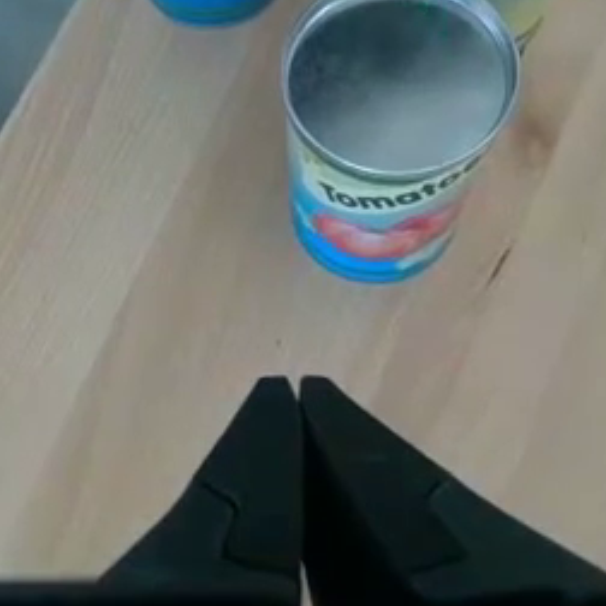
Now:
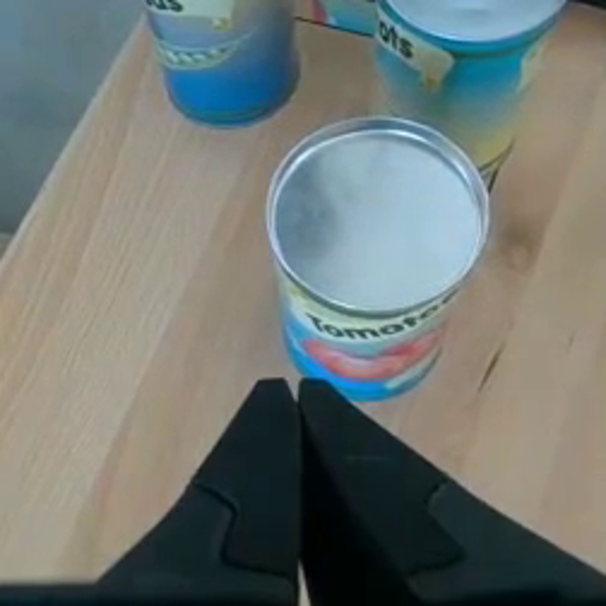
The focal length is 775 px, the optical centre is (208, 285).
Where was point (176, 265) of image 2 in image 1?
[181, 142]
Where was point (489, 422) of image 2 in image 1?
[495, 318]
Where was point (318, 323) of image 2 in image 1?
[331, 192]
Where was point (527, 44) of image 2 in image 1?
out of view
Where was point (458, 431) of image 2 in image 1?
[462, 327]
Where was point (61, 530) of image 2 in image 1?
[59, 408]
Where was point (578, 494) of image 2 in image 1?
[580, 391]
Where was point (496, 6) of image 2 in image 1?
out of view
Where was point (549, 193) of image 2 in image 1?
[570, 86]
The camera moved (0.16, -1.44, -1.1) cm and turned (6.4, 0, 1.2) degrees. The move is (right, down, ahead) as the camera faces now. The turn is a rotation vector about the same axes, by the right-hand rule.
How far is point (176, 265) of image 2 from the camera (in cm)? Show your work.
Same point in image 1: (181, 142)
Lens distortion: small
Without the rotation = (181, 142) rotated by (-6.4, 0, -1.2) degrees = (179, 231)
Disparity in y = 231 - 265 = -34 px
Pixels from centre = 231 - 285 = -54 px
Depth = (focal length * move down - pixels from centre * move ahead) / disparity = (775 * (-1.44) - (-54) * (-1.1)) / (-34) = (-1116 - 59.4) / (-34) = -1175.4 / (-34) = 34.6 cm
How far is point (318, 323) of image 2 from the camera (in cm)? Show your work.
Same point in image 1: (331, 192)
Lens distortion: small
Without the rotation = (331, 192) rotated by (-6.4, 0, -1.2) degrees = (329, 276)
Disparity in y = 276 - 323 = -47 px
Pixels from centre = 276 - 285 = -9 px
Depth = (focal length * move down - pixels from centre * move ahead) / disparity = (775 * (-1.44) - (-9) * (-1.1)) / (-47) = (-1116 - 9.9) / (-47) = -1125.9 / (-47) = 24.0 cm
